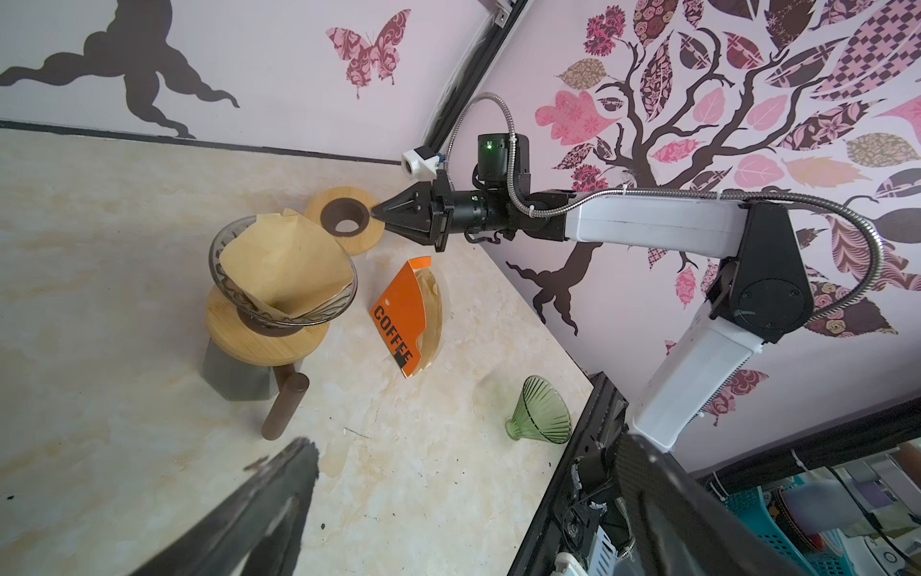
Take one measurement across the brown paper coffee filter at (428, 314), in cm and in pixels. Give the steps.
Real span: about 13.3 cm
Edges: (427, 268), (430, 363)
Apparent span = sqrt((430 - 427)^2 + (363 - 268)^2) = 95 px
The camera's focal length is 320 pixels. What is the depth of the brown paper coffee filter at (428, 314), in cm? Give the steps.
Depth = focal length * real span / apparent span = 320 * 13.3 / 95 = 44.8 cm
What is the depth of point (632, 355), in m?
0.756
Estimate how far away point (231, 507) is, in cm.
6.6
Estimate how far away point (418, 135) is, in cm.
90.7
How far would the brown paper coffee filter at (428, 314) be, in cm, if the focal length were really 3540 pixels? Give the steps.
Depth = focal length * real span / apparent span = 3540 * 13.3 / 95 = 495.6 cm
